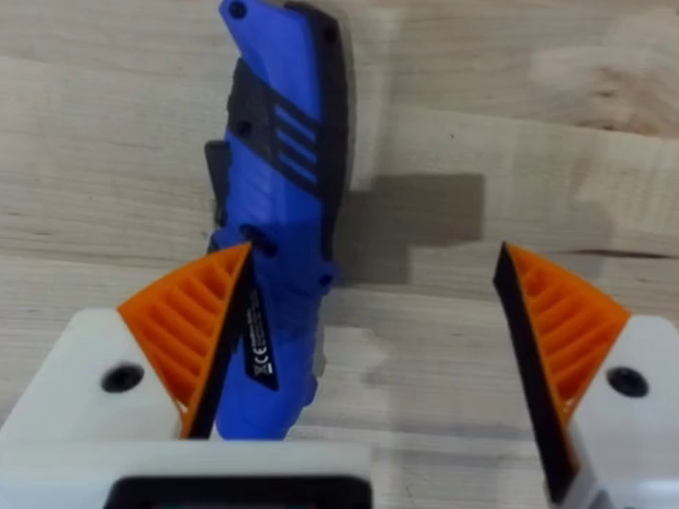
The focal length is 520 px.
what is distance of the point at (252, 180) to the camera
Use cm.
The point at (252, 180) sits about 20.1 cm away.
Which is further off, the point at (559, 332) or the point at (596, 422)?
That's the point at (559, 332).
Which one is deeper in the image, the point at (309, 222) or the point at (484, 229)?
That would be the point at (484, 229).
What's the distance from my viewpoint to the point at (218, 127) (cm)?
Somewhere near 23.1 cm.
